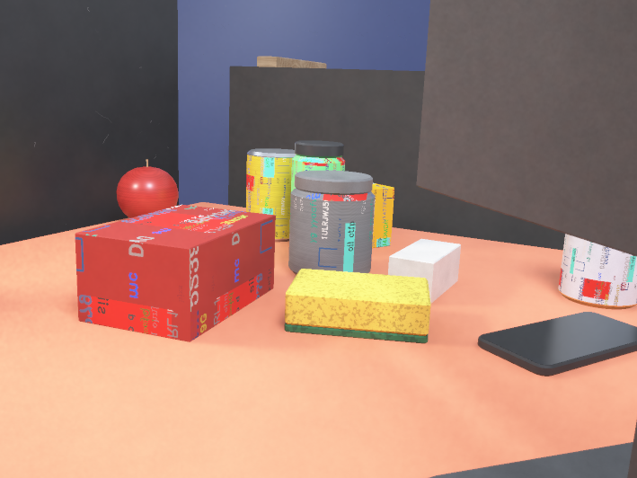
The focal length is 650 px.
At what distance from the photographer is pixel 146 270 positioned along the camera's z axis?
481mm

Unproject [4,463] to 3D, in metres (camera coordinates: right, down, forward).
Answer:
(-0.154, 0.110, 0.320)

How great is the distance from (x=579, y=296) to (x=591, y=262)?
1.39 inches

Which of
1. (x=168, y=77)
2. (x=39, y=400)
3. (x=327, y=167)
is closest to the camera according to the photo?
(x=39, y=400)

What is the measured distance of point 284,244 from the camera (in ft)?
2.620

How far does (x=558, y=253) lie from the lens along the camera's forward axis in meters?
0.813

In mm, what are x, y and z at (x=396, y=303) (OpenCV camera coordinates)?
(59, 49, 493)

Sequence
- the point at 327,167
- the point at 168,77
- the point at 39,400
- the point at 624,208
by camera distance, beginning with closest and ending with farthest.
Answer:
the point at 624,208 < the point at 39,400 < the point at 327,167 < the point at 168,77

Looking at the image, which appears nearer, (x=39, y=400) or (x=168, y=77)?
(x=39, y=400)

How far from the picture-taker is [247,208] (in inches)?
32.28

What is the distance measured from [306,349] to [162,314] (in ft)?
0.364

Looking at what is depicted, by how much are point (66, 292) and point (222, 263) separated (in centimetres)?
16.7

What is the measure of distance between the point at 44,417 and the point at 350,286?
0.814ft

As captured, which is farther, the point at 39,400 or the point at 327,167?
the point at 327,167

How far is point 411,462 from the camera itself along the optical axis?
1.101ft

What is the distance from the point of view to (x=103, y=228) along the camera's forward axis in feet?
1.691

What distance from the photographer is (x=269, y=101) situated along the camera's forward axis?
109.0 cm

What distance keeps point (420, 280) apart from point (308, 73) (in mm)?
593

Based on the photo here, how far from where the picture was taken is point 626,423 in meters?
0.386

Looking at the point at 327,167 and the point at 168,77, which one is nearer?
the point at 327,167

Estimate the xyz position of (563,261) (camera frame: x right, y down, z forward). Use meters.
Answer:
(0.237, 0.022, 0.627)

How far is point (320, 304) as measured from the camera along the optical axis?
19.71 inches

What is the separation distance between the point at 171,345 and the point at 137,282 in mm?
54
